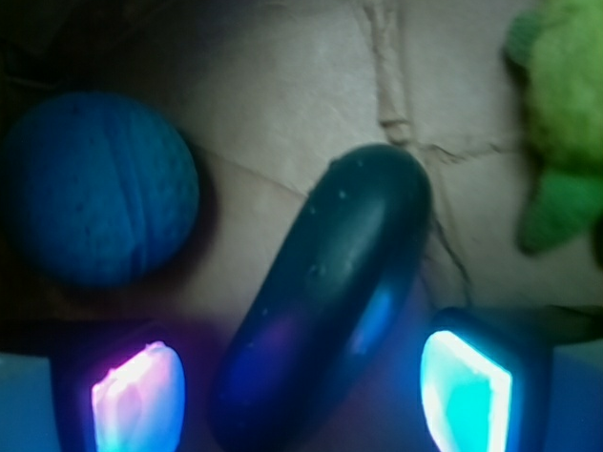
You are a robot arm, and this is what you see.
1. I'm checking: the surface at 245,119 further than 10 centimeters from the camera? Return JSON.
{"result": false}
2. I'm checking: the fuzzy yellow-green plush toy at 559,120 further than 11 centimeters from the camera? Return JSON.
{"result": false}
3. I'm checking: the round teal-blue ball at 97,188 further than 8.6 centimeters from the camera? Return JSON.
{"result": false}
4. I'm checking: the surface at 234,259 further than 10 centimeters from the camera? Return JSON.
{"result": false}
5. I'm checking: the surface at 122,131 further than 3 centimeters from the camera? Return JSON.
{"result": true}
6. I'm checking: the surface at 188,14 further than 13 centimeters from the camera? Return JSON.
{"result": false}
